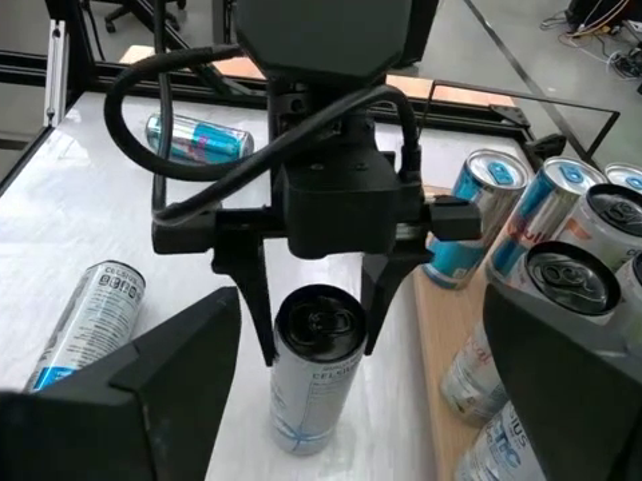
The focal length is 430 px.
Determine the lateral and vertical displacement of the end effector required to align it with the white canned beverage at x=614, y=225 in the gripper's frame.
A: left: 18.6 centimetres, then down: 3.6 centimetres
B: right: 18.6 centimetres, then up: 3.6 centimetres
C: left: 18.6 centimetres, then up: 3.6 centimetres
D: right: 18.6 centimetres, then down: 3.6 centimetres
D

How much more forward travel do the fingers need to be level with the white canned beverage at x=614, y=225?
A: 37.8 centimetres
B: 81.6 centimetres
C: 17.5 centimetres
C

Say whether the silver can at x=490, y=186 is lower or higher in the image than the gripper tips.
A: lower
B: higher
B

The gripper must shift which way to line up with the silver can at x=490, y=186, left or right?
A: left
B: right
B

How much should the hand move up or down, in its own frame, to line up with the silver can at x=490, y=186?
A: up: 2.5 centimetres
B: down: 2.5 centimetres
B

